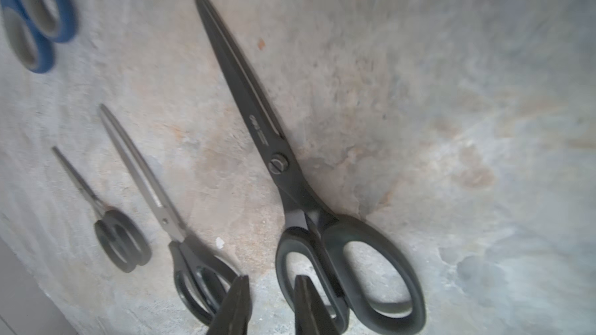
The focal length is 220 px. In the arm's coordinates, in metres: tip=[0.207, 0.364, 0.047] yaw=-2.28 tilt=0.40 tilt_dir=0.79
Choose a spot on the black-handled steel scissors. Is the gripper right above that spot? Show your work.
Black-handled steel scissors: pixel (317, 234)
Going straight down, the gripper lands at: (300, 223)
Offset right in the picture ≈ 0.011 m
Offset up in the picture ≈ -0.002 m
Picture right, in the arm's axes = (cos(yaw), sin(yaw)) = (cos(-2.28), sin(-2.28)) = (-0.651, -0.759)
Picture up, in the arm's axes = (-sin(yaw), cos(yaw)) = (0.759, -0.651)
Move = offset right · picture right + offset up · picture up = 0.011 · (-0.651, -0.759) + (-0.002) · (0.759, -0.651) = (-0.009, -0.007) m
Goal = tip + move = (0.207, 0.364) + (-0.009, -0.007) = (0.198, 0.357) m
Distance to move = √((-0.009)² + (-0.007)²) = 0.011 m
Lined up (within 0.02 m)? 0.011 < 0.02, so yes
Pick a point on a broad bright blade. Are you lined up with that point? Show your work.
Broad bright blade: pixel (151, 189)
Going straight down, the gripper lands at: (300, 223)
Offset right in the picture ≈ -0.118 m
Offset up in the picture ≈ -0.010 m (as if seen from straight overhead; perspective puts the point's pixel above the landing spot)
Picture right, in the arm's axes = (cos(yaw), sin(yaw)) = (cos(-2.28), sin(-2.28)) = (-0.651, -0.759)
Picture up, in the arm's axes = (-sin(yaw), cos(yaw)) = (0.759, -0.651)
Move = offset right · picture right + offset up · picture up = -0.118 · (-0.651, -0.759) + (-0.010) · (0.759, -0.651) = (0.069, 0.096) m
Goal = tip + move = (0.207, 0.364) + (0.069, 0.096) = (0.276, 0.460) m
Distance to move = √(0.069² + 0.096²) = 0.118 m
Lined up (within 0.02 m)? 0.118 ≥ 0.02, so no
